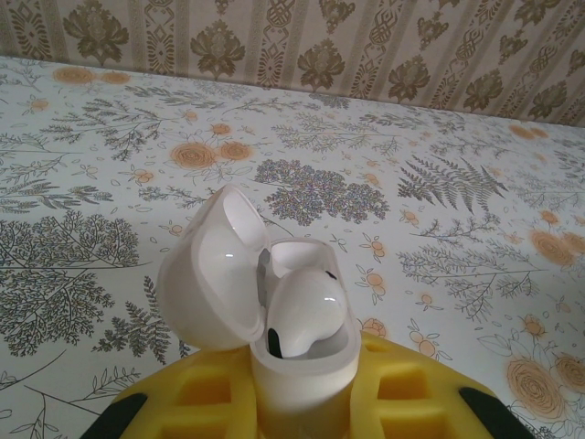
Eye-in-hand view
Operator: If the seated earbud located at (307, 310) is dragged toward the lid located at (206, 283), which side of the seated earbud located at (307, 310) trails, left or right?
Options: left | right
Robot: right
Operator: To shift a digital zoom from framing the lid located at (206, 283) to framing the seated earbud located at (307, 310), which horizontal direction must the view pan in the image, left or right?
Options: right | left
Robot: right
